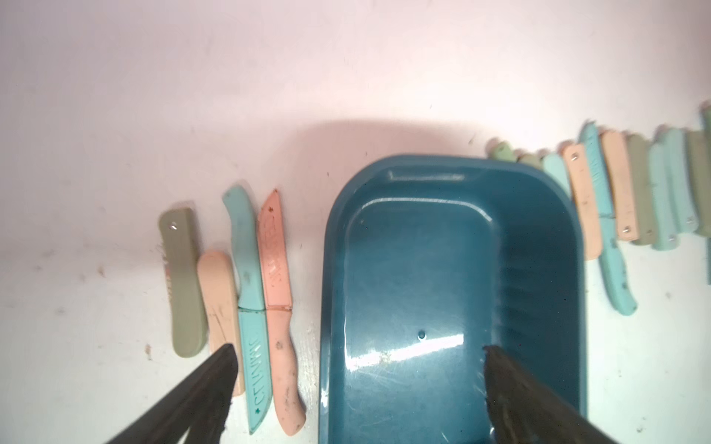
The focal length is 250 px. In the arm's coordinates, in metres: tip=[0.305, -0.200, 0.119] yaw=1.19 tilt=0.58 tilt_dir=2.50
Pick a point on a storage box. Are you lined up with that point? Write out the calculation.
Storage box: at (416, 276)
Where the gripper would land: (335, 300)
Gap right in the image ≈ 0.066 m
Gap up in the image ≈ 0.013 m
Image right, in the arm's axes = (cos(yaw), sin(yaw)) = (cos(1.19), sin(1.19)) = (0.372, 0.928)
Image up, in the arm's axes = (-sin(yaw), cos(yaw)) = (-0.928, 0.372)
Move = gap right × image right + gap up × image up = 0.066 × (0.372, 0.928) + 0.013 × (-0.928, 0.372) = (0.012, 0.066) m
New position = tip + move = (0.305, -0.200) + (0.012, 0.066) = (0.317, -0.134) m
Distance to move = √(0.012² + 0.066²) = 0.067 m
Lined up (within 0.02 m)? 0.067 ≥ 0.02, so no
